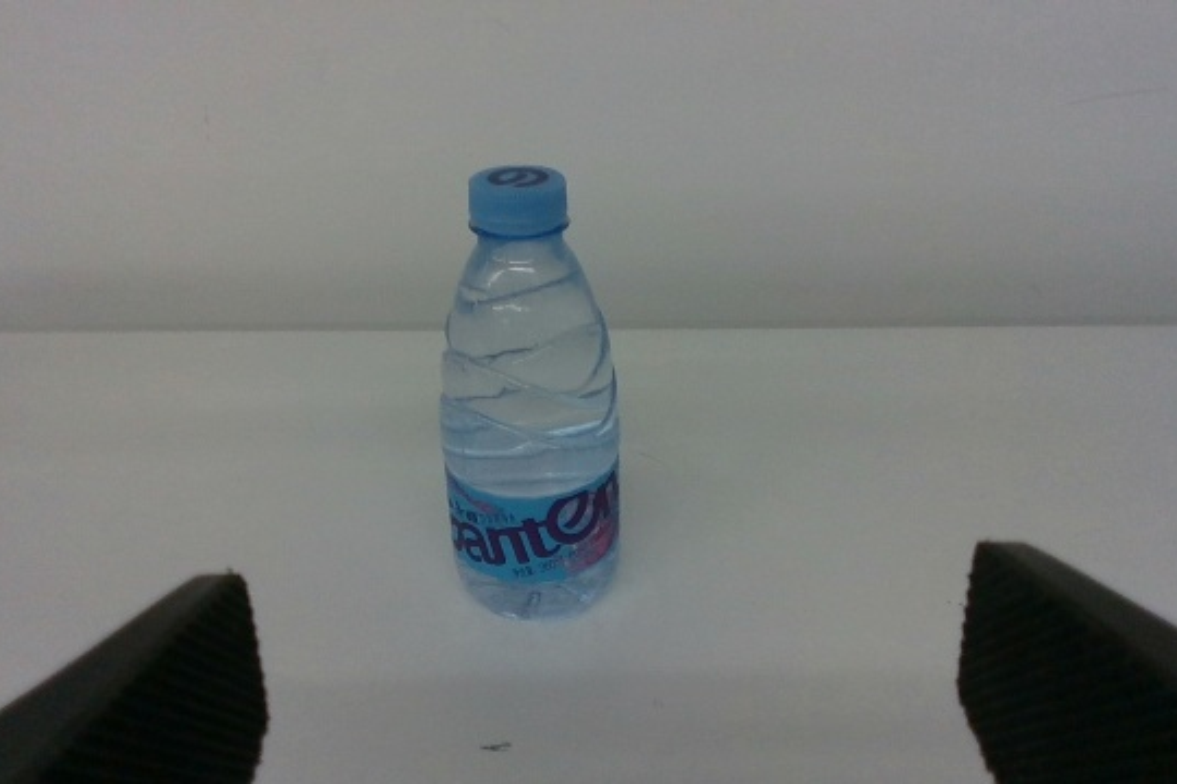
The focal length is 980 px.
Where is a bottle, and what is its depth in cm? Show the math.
Pixel: (530, 427)
Edges: (443, 392), (615, 392)
Apparent span = 615 − 443 = 172 px
Physical span ≈ 5.8 cm
Depth = focal length × physical span / apparent span = 980 × 5.8 / 172 = 33.0 cm
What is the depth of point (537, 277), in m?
0.30
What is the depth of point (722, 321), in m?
0.63
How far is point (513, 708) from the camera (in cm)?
33.4
